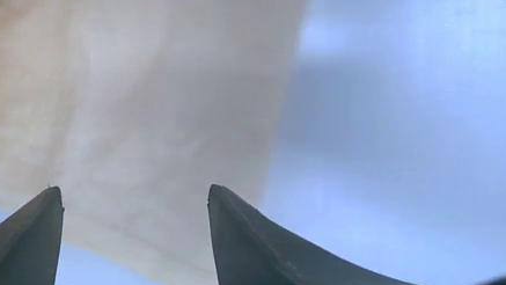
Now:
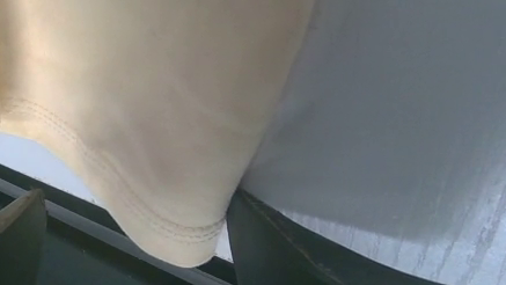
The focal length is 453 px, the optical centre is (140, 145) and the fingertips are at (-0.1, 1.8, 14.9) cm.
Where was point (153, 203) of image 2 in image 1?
[192, 259]
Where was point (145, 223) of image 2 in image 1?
[188, 277]
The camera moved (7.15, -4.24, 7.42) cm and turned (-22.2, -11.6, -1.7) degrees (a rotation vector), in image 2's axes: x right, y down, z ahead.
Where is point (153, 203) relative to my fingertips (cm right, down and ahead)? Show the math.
Match in image 1: (192, 259)
Lens distortion: small
Corrected for the turn = (192, 259) rotated by (22.2, 11.6, 1.7) degrees = (286, 84)
Shift in x = 286 - 153 = 133 px
Pixels from centre = 286 - 140 = 146 px
Depth = (focal length * move right - pixels from centre * move ahead) / shift = (453 * 7.15 - 146 * 7.42) / 133 = (3238.95 - 1083.32) / 133 = 2155.63 / 133 = 16.2 cm
Right of the camera = (x - centre x) * depth / focal length = (153 - 140) * 16.2 / 453 = 0.5 cm
Down from the camera = (y - centre y) * depth / focal length = (203 - 145) * 16.2 / 453 = 2.1 cm
Offset = (right, down, depth) - fingertips = (0.5, 2.1, 16.2) - (-0.1, 1.8, 14.9) = (0.6, 0.3, 1.3) cm
Would closing now pinch that exact spot? maybe
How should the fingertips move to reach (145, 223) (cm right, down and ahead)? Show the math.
Match in image 1: (188, 277)
Lens distortion: small
Corrected for the turn = (188, 277) rotated by (22.2, 11.6, 1.7) degrees = (280, 102)
Shift in x = 280 - 145 = 135 px
Pixels from centre = 280 - 140 = 140 px
Depth = (focal length * move right - pixels from centre * move ahead) / shift = (453 * 7.15 - 140 * 7.42) / 135 = (3238.95 - 1038.8) / 135 = 2200.15 / 135 = 16.3 cm
Right of the camera = (x - centre x) * depth / focal length = (145 - 140) * 16.3 / 453 = 0.2 cm
Down from the camera = (y - centre y) * depth / focal length = (223 - 145) * 16.3 / 453 = 2.8 cm
Offset = (right, down, depth) - fingertips = (0.2, 2.8, 16.3) - (-0.1, 1.8, 14.9) = (0.3, 1.0, 1.4) cm
Would closing now pinch that exact spot? maybe
